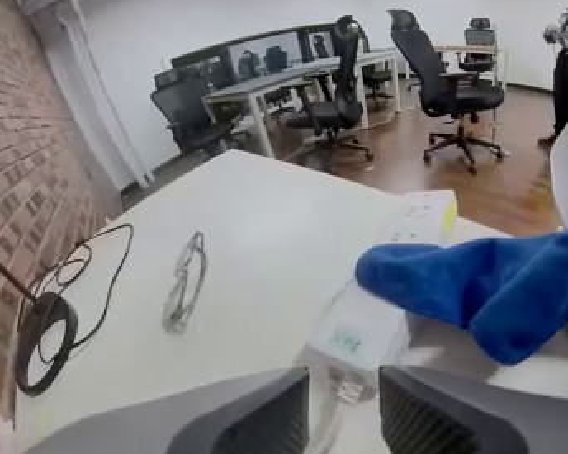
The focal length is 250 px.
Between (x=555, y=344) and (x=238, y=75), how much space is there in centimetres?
437.0

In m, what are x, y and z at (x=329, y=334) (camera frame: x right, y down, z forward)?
(0.029, 0.072, 0.156)

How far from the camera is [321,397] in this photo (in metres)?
0.15

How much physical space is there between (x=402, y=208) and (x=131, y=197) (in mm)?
3652

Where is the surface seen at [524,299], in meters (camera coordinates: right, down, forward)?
(0.122, 0.038, 0.088)

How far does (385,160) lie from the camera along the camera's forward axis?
191.4cm

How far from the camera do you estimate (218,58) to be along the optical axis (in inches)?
132.05

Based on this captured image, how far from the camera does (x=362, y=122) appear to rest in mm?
2521

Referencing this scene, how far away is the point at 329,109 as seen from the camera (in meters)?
1.82

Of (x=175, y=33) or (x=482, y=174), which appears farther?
(x=175, y=33)

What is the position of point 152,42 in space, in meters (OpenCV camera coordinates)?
(-1.787, -2.354, 2.746)

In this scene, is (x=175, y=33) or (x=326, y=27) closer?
(x=175, y=33)

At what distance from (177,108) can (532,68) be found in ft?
16.58

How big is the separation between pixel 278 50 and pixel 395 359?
4.64m

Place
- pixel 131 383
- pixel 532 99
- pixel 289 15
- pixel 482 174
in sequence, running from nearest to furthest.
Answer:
1. pixel 131 383
2. pixel 482 174
3. pixel 532 99
4. pixel 289 15

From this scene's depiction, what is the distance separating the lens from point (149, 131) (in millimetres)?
3170

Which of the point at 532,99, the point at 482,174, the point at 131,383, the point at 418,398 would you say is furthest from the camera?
the point at 532,99

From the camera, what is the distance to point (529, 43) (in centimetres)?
210.1

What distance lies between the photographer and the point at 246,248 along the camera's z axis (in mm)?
314

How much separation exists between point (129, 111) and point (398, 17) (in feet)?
10.39

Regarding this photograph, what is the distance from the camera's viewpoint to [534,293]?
0.275 ft

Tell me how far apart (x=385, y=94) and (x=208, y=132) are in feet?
7.90
